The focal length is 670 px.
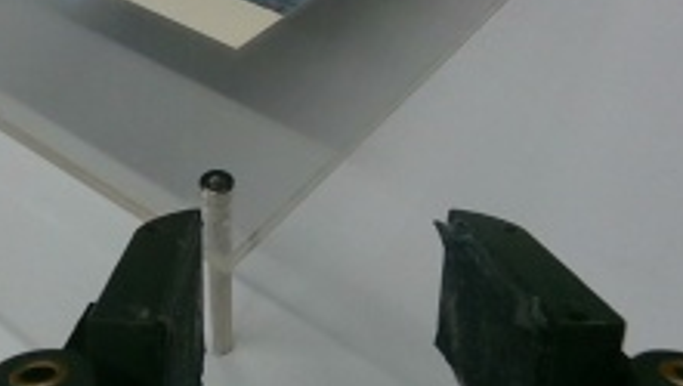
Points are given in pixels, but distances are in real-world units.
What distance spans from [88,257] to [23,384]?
0.527 feet

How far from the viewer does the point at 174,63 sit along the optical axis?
269mm

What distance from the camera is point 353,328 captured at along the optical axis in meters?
0.202

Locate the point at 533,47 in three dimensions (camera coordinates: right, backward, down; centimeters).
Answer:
(7.3, -27.4, -5.6)

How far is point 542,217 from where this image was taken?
22.6 cm

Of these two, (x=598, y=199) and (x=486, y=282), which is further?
(x=598, y=199)

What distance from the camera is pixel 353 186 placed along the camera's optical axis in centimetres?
23.4

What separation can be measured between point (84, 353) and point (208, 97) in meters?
0.197

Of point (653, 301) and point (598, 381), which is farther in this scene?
point (653, 301)

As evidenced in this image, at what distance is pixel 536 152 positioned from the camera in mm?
242

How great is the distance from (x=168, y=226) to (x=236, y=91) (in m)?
0.173

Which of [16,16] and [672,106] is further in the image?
[16,16]

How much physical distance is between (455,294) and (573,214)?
0.469 feet

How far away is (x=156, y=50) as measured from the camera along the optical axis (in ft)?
0.896

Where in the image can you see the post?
[214,264]

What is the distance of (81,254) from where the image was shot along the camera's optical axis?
217 mm

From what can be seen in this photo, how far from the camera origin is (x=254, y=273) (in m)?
0.213

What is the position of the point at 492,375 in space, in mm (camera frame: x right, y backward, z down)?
(18, -84, 23)
